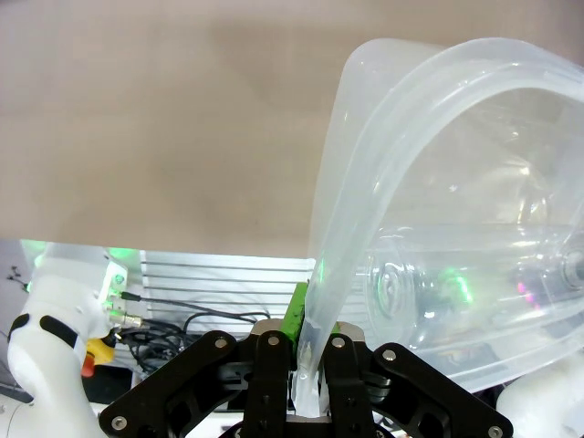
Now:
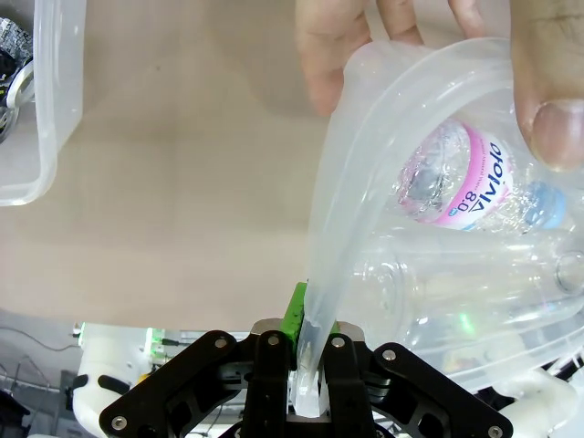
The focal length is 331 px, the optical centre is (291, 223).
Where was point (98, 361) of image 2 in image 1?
[44, 301]
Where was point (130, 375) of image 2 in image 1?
[78, 321]
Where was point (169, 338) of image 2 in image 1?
[130, 291]
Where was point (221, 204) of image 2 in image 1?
[207, 60]
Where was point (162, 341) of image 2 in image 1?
[122, 294]
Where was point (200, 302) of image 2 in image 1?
[167, 203]
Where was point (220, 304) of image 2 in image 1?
[191, 207]
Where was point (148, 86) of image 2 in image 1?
out of view
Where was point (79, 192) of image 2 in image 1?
[55, 46]
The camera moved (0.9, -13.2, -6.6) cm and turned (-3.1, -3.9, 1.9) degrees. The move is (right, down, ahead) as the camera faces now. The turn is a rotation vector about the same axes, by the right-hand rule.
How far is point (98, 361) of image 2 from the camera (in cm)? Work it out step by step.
Match in image 1: (44, 301)
Lens distortion: too large to triangulate
Depth by eye: about 45.1 cm
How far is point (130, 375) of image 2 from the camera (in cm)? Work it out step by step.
Match in image 1: (78, 321)
Lens distortion: too large to triangulate
Depth by eye: about 47.2 cm
